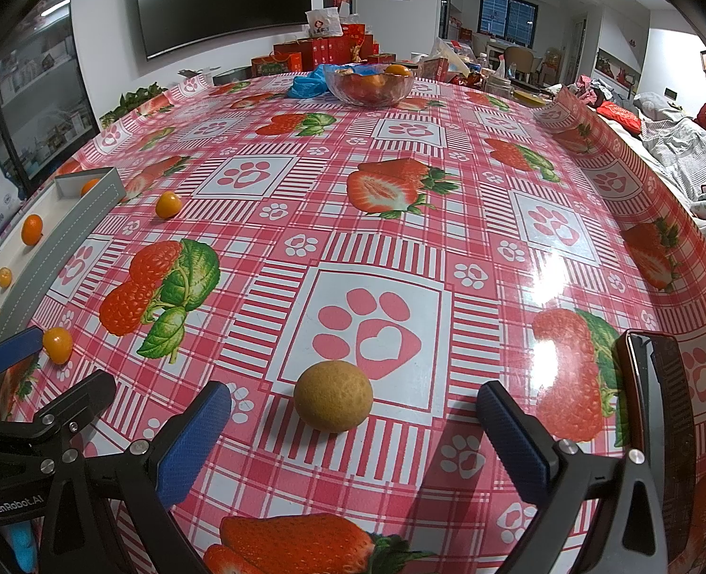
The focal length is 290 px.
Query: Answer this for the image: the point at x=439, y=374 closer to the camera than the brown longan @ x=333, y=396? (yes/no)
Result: No
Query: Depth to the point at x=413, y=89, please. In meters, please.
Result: 0.418
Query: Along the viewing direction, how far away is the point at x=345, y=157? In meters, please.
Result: 0.236
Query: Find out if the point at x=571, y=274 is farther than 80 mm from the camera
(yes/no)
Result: Yes
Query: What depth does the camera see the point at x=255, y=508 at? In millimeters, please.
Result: 81
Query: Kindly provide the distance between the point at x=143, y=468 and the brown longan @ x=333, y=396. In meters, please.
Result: 0.063
